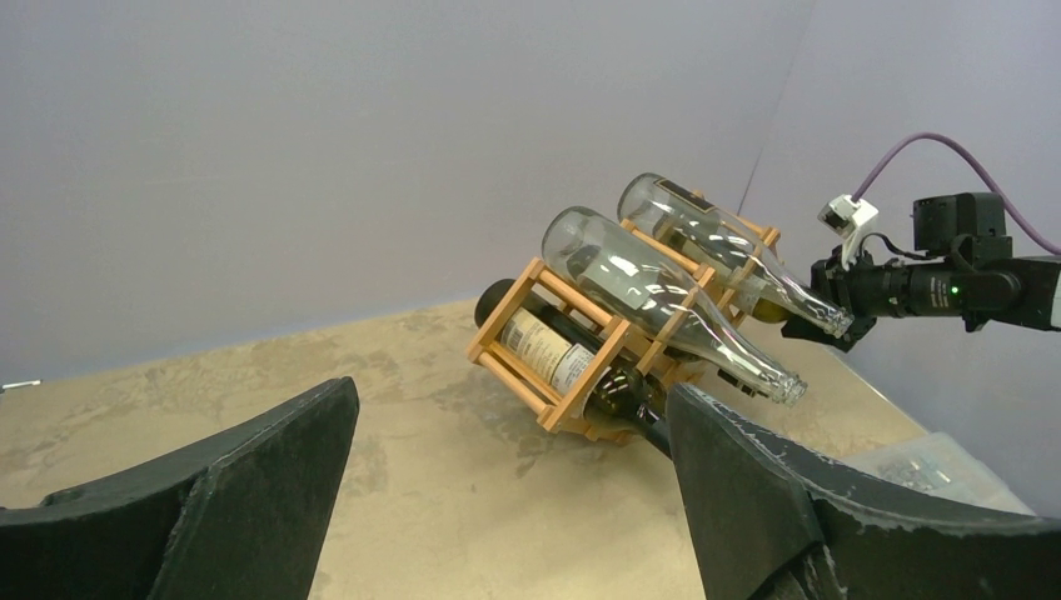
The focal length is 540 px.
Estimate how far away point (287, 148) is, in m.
0.640
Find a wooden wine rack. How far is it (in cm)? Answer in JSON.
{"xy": [558, 409], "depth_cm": 49.2}
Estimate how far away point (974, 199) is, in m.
0.492
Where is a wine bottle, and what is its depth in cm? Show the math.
Position in the image: (695, 228)
Endpoints: (720, 281), (754, 235)
Size in pixels = √((754 - 720)² + (281 - 235)²) = 57 px
Real size ≈ 6.9 cm
Depth = focal length · real size / size in pixels = 540 · 6.9 / 57 = 65.4 cm
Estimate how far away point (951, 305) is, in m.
0.507
